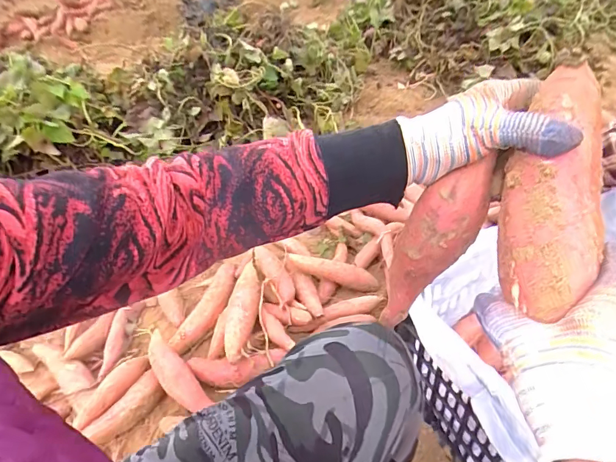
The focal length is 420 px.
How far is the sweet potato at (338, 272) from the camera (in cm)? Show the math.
Edges: (286, 255), (379, 286)
Physical span ≈ 21.8 cm
Apparent span = √((379 − 286)² + (286 − 255)²) = 98 px
Depth = focal length × physical span ÷ apparent span = 420 × 21.8 ÷ 98 = 93.4 cm
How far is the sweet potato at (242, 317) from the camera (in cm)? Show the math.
Edges: (255, 267), (227, 359)
Physical span ≈ 20.1 cm
Apparent span = √((255 − 227)² + (359 − 267)²) = 96 px
Depth = focal length × physical span ÷ apparent span = 420 × 20.1 ÷ 96 = 87.9 cm
